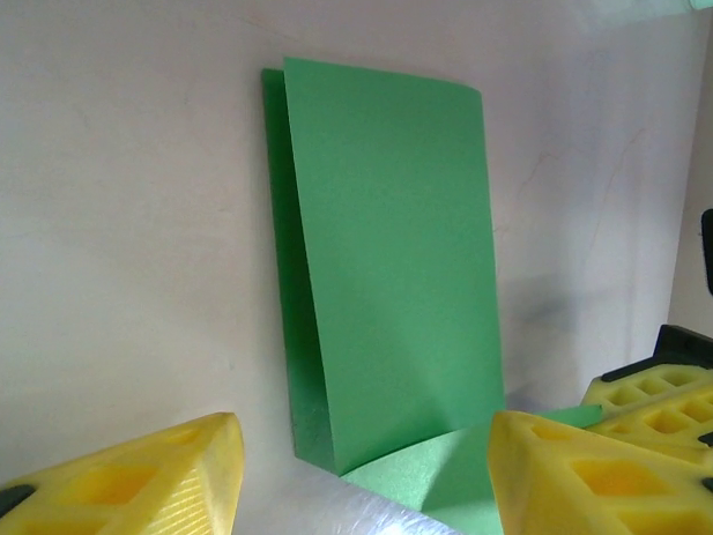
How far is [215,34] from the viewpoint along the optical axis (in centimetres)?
9.4

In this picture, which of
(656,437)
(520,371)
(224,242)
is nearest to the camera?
(224,242)

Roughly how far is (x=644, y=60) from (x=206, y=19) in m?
0.347

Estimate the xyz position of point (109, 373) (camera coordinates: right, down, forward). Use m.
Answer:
(-0.048, 0.021, 0.087)

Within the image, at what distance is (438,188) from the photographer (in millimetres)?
146

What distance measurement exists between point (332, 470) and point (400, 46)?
12.7 centimetres

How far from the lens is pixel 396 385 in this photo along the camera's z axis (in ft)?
0.441

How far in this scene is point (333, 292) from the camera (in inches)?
4.60

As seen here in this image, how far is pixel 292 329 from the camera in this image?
0.390 ft

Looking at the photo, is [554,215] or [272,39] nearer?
[272,39]

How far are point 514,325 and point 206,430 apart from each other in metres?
0.171

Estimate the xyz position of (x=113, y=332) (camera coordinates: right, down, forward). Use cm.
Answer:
(-4.7, 1.2, 8.7)

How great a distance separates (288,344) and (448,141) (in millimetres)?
84

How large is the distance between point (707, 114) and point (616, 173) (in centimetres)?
33.5

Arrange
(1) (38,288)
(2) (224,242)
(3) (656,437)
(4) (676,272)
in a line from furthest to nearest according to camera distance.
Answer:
(4) (676,272)
(3) (656,437)
(2) (224,242)
(1) (38,288)

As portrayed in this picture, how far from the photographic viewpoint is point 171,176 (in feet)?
0.300

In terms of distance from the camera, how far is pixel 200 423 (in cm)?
8.5

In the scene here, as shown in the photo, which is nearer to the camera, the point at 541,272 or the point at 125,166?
the point at 125,166

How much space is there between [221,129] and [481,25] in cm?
11.8

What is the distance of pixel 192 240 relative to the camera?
0.316ft

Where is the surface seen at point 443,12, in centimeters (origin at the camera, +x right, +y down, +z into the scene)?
(2.9, -8.4, 14.9)

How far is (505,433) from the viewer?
8.3 cm

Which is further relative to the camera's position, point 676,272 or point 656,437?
point 676,272
